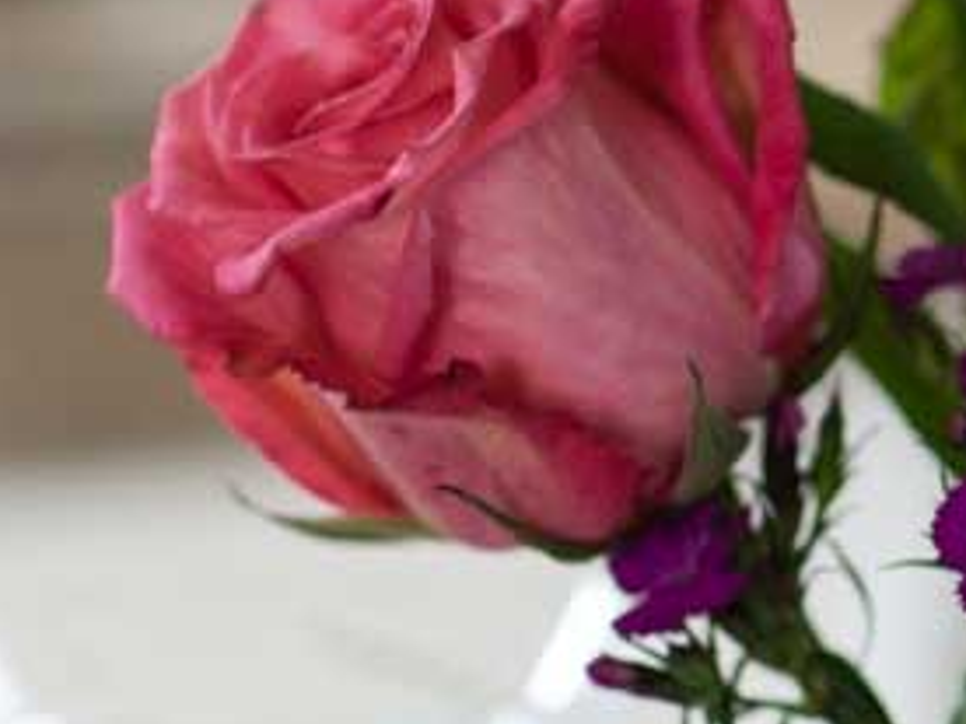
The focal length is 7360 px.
Distance of the pink rose bloom at (488, 215) from the lens, in m? Just the number. 0.701
Calculate the distance from the spot at pixel (463, 113) to the pink rose bloom at (488, 215). [m] Just the number. 0.011
Does the gap between the lens and the spot at pixel (463, 113) exceed 2 metres? No
What is the Euclidean distance between the spot at pixel (736, 313) and the spot at pixel (400, 22), in m? Just the number. 0.043
How far off is the spot at pixel (400, 22) from whoever took this picture, in m? Just the number. 0.709
Depth to the spot at pixel (666, 400), please. [m] Just the number. 0.716
How far away does the spot at pixel (736, 313) sit from the point where this was shot, in m? Just the number. 0.717
